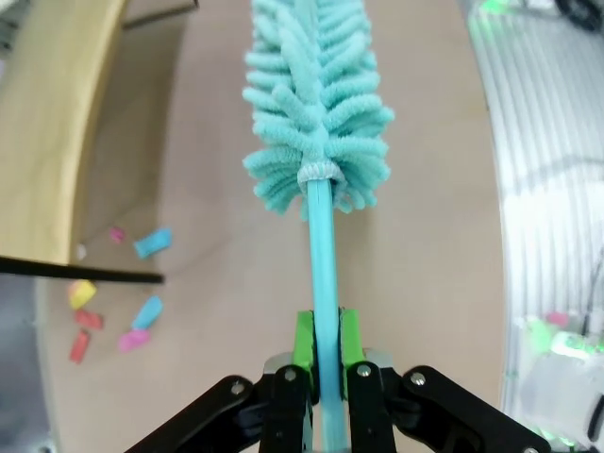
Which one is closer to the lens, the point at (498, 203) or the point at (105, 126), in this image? the point at (498, 203)
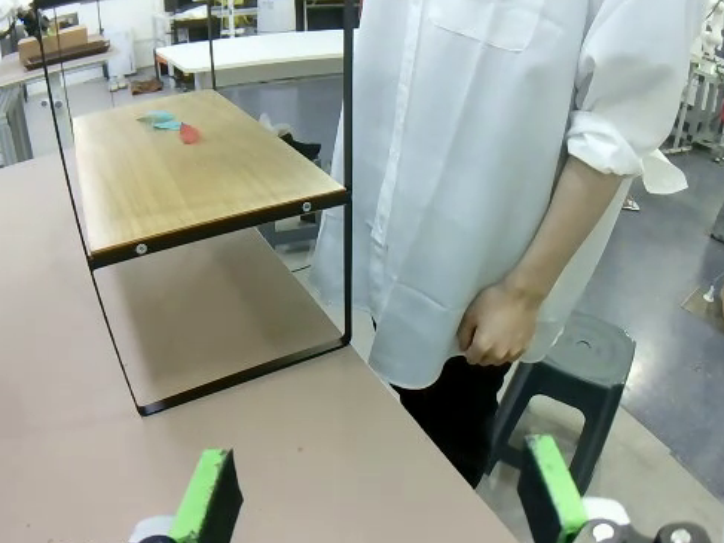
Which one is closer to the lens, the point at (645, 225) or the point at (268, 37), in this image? the point at (268, 37)
